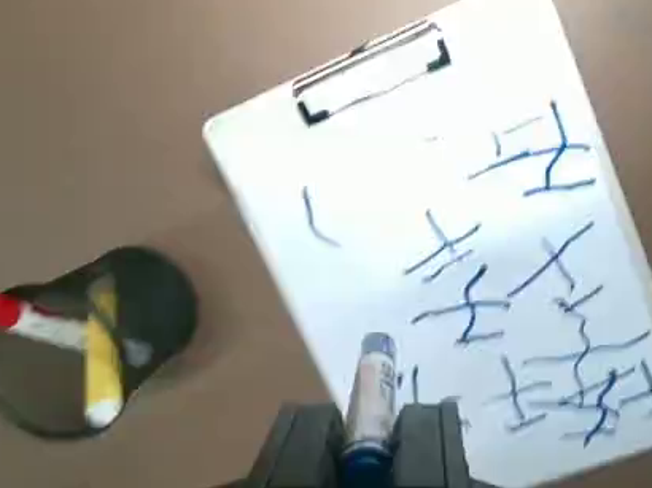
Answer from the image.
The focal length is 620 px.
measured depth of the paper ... 0.380 metres
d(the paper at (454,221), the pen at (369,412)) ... 0.243 metres
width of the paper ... 0.224 metres
